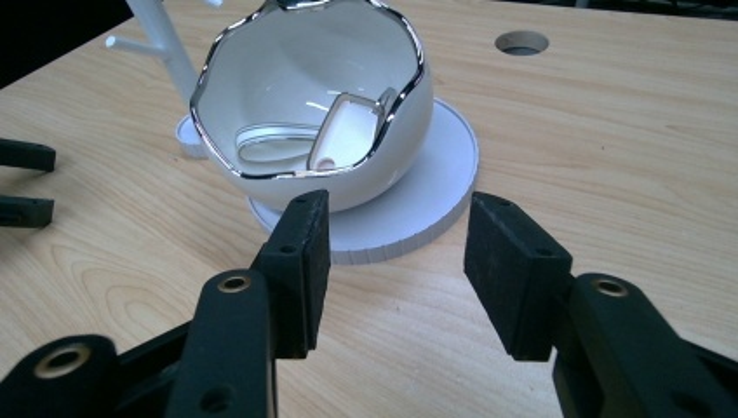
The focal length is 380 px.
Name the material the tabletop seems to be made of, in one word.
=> Wood
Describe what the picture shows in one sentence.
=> A black two-fingered gripper is in front of a glossy white bowl with a wavy silver rim, which holds a couple of white items and rests on a round pale base on a light wood-grain table.
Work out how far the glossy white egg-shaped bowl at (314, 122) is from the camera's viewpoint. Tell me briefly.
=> Estimated at 25.8 cm.
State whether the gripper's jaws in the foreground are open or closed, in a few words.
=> Open, with nothing between them
